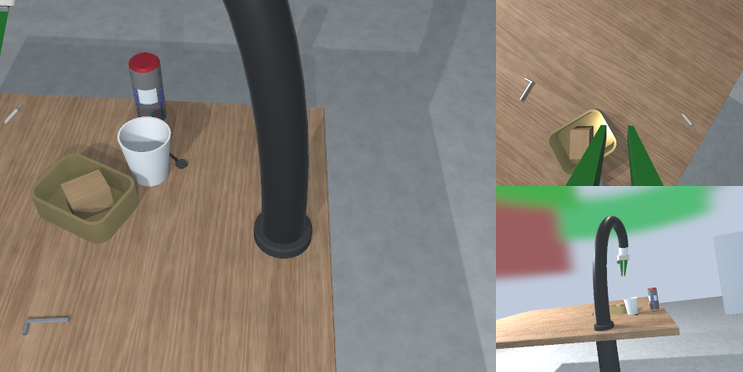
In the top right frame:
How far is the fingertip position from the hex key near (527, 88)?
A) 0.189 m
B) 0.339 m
B
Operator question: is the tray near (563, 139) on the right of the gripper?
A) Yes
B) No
B
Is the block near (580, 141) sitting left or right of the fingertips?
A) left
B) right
A
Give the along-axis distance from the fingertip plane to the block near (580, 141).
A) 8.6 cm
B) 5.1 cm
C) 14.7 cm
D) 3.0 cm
C
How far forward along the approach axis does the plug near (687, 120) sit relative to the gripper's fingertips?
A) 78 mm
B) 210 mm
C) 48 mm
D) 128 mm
B
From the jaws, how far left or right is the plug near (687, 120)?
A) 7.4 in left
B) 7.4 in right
B
